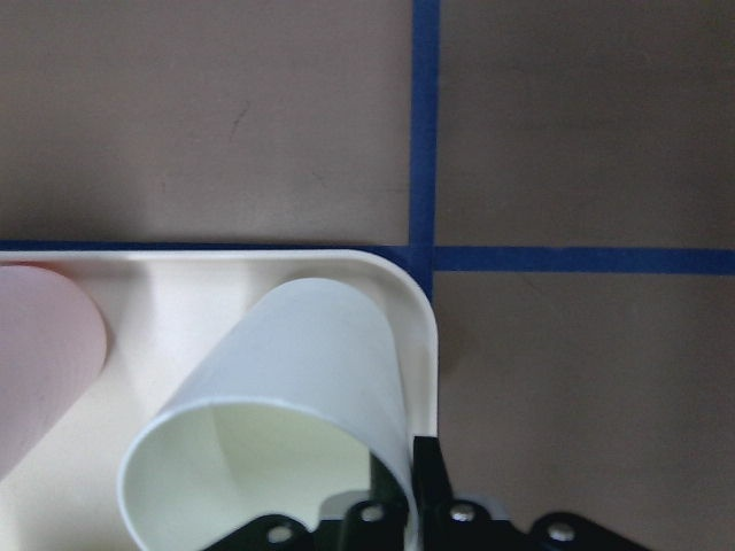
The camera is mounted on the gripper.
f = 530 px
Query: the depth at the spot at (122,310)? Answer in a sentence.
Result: Along the camera's viewing axis, the spot at (122,310) is 21.3cm out.
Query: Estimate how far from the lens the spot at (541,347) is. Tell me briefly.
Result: The depth of the spot at (541,347) is 21.3cm.
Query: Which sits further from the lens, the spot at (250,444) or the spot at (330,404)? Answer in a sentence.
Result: Of the spot at (330,404) and the spot at (250,444), the camera is farther from the spot at (250,444).
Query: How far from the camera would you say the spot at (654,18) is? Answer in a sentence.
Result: The picture puts the spot at (654,18) at a depth of 18.9cm.
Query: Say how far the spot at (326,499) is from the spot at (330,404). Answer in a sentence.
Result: The direct distance between the spot at (326,499) and the spot at (330,404) works out to 6.4cm.
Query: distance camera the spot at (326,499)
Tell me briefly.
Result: The camera depth at the spot at (326,499) is 17.6cm.
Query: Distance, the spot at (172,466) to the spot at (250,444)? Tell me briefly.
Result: The spot at (172,466) and the spot at (250,444) are 2.9cm apart.
